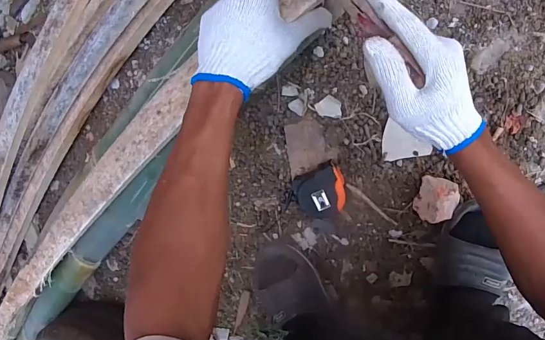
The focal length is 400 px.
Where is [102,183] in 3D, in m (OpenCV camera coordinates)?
(-0.239, 0.023, 0.518)

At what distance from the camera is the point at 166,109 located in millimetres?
454

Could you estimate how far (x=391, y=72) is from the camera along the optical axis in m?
0.30

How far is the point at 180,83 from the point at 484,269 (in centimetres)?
45.6

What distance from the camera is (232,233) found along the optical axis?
0.64 meters

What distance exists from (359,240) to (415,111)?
1.014ft

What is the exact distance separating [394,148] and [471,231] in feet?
0.52

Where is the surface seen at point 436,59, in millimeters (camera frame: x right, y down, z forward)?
(132, -90, 292)

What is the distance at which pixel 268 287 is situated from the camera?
594 millimetres

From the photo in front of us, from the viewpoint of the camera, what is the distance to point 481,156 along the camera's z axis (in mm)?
325

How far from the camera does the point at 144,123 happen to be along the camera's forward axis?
470mm

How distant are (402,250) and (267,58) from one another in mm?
359

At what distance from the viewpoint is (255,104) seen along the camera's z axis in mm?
561

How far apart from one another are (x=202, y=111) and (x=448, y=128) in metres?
0.22

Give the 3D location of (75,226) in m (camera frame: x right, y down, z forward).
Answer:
(-0.312, 0.094, 0.564)

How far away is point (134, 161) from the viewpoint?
1.614 ft

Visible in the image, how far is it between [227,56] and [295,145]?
227 millimetres

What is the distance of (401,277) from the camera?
1.867 feet
